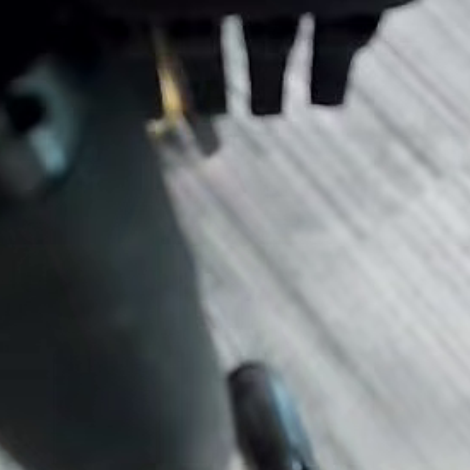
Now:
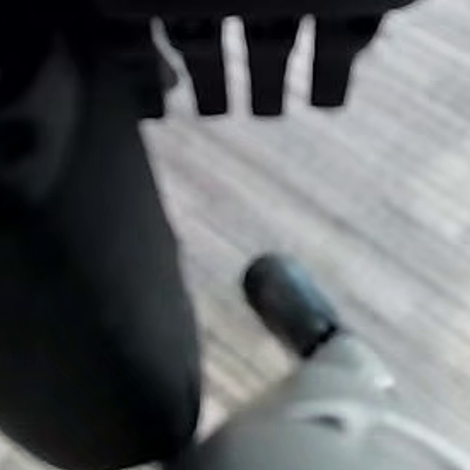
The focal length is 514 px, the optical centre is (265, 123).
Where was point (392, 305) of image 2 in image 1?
[369, 458]
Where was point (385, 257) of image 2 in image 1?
[376, 404]
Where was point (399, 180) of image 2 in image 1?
[410, 327]
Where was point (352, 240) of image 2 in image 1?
[348, 375]
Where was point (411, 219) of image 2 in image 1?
[412, 372]
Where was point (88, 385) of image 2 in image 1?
on the gripper
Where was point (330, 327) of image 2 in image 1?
out of view
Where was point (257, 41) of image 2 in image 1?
on the gripper
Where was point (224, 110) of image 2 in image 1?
on the gripper
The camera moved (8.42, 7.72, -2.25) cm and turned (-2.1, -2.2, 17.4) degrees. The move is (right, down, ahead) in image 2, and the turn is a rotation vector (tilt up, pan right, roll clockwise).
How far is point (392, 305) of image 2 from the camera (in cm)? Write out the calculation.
Match in image 1: (369, 458)
Lens distortion: small
Without the rotation = (369, 458) rotated by (2.1, 2.2, -17.4) degrees = (479, 387)
Parallax in x = 479 − 392 = 87 px
Pixels from centre = 479 − 265 = 214 px
Depth = (focal length × move right − pixels from centre × move ahead) / parallax = (514 × 8.42 − 214 × (-2.25)) / 87 = (4327.88 − (-481.5)) / 87 = 4809.38 / 87 = 55.3 cm
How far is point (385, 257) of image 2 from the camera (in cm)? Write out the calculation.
Match in image 1: (376, 404)
Lens distortion: small
Without the rotation = (376, 404) rotated by (2.1, 2.2, -17.4) degrees = (470, 335)
Parallax in x = 470 − 385 = 85 px
Pixels from centre = 470 − 265 = 205 px
Depth = (focal length × move right − pixels from centre × move ahead) / parallax = (514 × 8.42 − 205 × (-2.25)) / 85 = (4327.88 − (-461.25)) / 85 = 4789.13 / 85 = 56.3 cm
